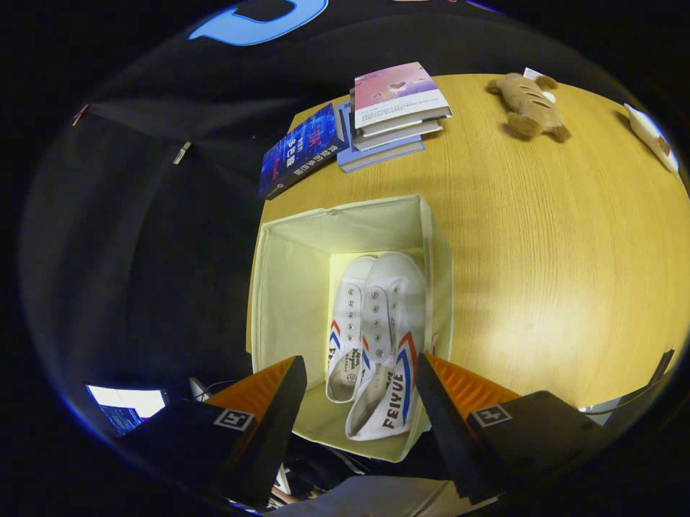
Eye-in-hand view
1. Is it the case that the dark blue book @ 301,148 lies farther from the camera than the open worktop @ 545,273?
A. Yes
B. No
A.
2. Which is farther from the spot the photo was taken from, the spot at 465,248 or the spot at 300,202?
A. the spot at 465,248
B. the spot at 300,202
B.
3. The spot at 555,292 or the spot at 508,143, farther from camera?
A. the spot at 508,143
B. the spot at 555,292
A.
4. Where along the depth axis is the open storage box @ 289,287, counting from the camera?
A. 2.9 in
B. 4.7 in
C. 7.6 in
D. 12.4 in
D.
